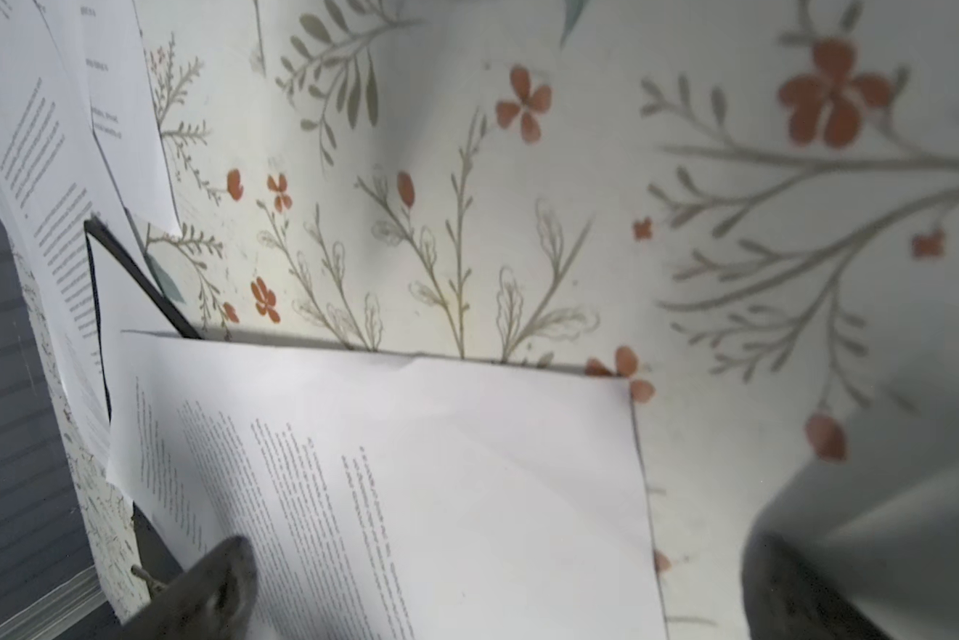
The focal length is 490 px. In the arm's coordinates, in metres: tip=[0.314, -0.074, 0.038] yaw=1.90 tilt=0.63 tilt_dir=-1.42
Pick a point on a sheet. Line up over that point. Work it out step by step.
Sheet: pixel (432, 492)
Where the gripper would land: (568, 473)
Gap right in the image ≈ -0.047 m
Gap up in the image ≈ -0.030 m
Image right, in the arm's axes = (cos(yaw), sin(yaw)) = (cos(1.90), sin(1.90)) = (-0.323, 0.946)
Image up, in the arm's axes = (-sin(yaw), cos(yaw)) = (-0.946, -0.323)
Move = gap right × image right + gap up × image up = -0.047 × (-0.323, 0.946) + (-0.030) × (-0.946, -0.323) = (0.044, -0.035) m
Goal = tip + move = (0.314, -0.074) + (0.044, -0.035) = (0.358, -0.109) m
Distance to move = √(0.044² + (-0.035)²) = 0.056 m
Already lined up (within 0.02 m)? 0.056 ≥ 0.02, so no
